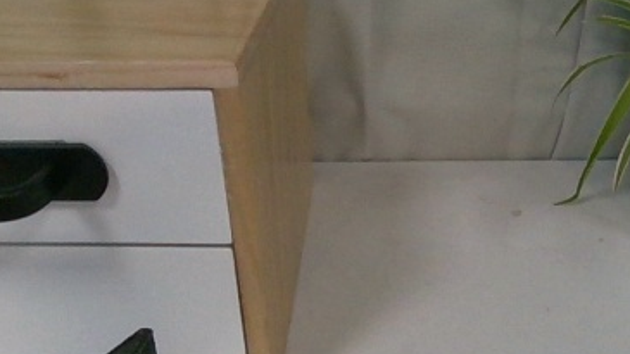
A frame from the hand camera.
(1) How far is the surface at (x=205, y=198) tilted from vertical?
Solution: 0°
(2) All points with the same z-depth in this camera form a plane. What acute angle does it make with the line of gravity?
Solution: 30°
